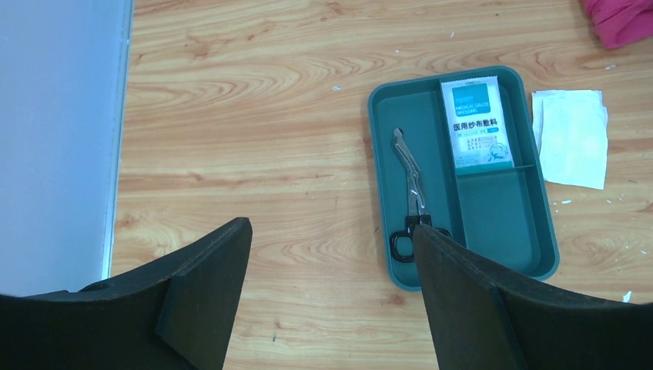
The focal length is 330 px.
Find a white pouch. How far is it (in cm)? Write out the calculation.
Pixel: (472, 98)
Edges: (469, 79), (485, 170)
Size in pixels = √((485 - 469)² + (170 - 79)²) = 92 px
Actual size ≈ 9.8 cm
Depth = focal length × actual size / size in pixels = 330 × 9.8 / 92 = 35.2 cm
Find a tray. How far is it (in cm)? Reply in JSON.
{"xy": [488, 206], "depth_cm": 34.3}
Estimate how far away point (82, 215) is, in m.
0.428
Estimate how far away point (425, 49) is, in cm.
38.2
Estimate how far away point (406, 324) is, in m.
0.339
